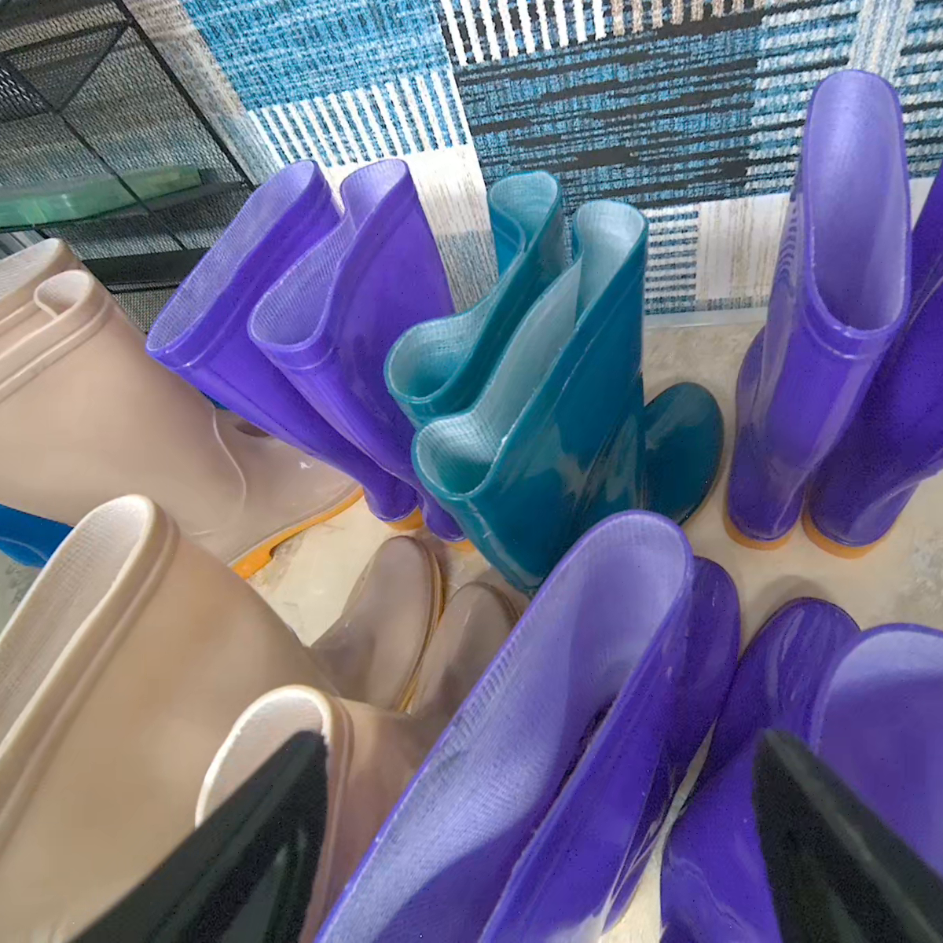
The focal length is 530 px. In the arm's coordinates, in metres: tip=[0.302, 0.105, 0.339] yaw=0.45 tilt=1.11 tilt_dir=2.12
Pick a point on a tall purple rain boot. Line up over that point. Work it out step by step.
Tall purple rain boot: at (840, 292)
Spot straight below the gripper: (590, 809)
Gap right in the picture ≈ 0.115 m
Gap up in the picture ≈ 0.171 m
Picture right, in the arm's axes = (cos(yaw), sin(yaw)) = (cos(0.45), sin(0.45)) = (0.900, 0.435)
Picture up, in the arm's axes = (-sin(yaw), cos(yaw)) = (-0.435, 0.900)
Move = gap right × picture right + gap up × picture up = 0.115 × (0.900, 0.435) + 0.171 × (-0.435, 0.900) = (0.029, 0.204) m
New position = tip + move = (0.302, 0.105) + (0.029, 0.204) = (0.331, 0.309) m
Length of the move = √(0.029² + 0.204²) = 0.206 m
Lined up already (within 0.02 m)? 0.206 ≥ 0.02, so no
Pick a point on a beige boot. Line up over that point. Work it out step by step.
Beige boot: at (70, 423)
Spot straight below the gripper: (590, 809)
Gap right in the picture ≈ -0.360 m
Gap up in the picture ≈ 0.224 m
Picture right, in the arm's axes = (cos(yaw), sin(yaw)) = (cos(0.45), sin(0.45)) = (0.900, 0.435)
Picture up, in the arm's axes = (-sin(yaw), cos(yaw)) = (-0.435, 0.900)
Move = gap right × picture right + gap up × picture up = -0.360 × (0.900, 0.435) + 0.224 × (-0.435, 0.900) = (-0.421, 0.045) m
New position = tip + move = (0.302, 0.105) + (-0.421, 0.045) = (-0.119, 0.150) m
Length of the move = √((-0.421)² + 0.045²) = 0.423 m
Lined up already (within 0.02 m)? 0.423 ≥ 0.02, so no
